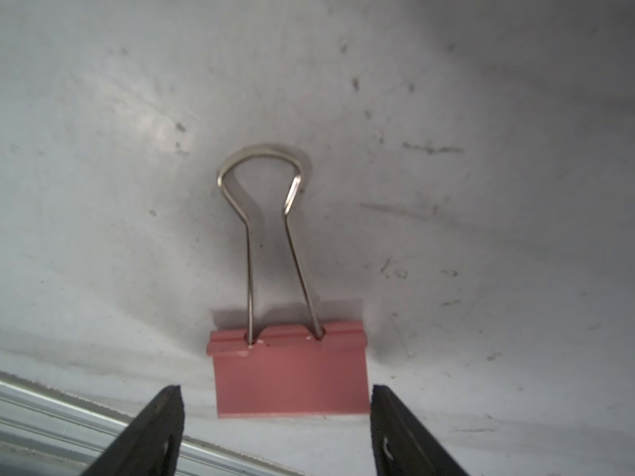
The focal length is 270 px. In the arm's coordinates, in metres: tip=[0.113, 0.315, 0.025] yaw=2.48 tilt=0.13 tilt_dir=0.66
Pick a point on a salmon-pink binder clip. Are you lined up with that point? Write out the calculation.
Salmon-pink binder clip: at (291, 372)
Going straight down, the gripper lands at: (279, 401)
Offset right in the picture ≈ 0.004 m
Offset up in the picture ≈ 0.012 m
Picture right, in the arm's axes = (cos(yaw), sin(yaw)) = (cos(2.48), sin(2.48)) = (-0.789, 0.614)
Picture up, in the arm's axes = (-sin(yaw), cos(yaw)) = (-0.614, -0.789)
Move = offset right × picture right + offset up × picture up = 0.004 × (-0.789, 0.614) + 0.012 × (-0.614, -0.789) = (-0.011, -0.007) m
New position = tip + move = (0.113, 0.315) + (-0.011, -0.007) = (0.102, 0.308) m
Length of the move = √((-0.011)² + (-0.007)²) = 0.013 m
Lined up (within 0.02 m)? 0.013 < 0.02, so yes
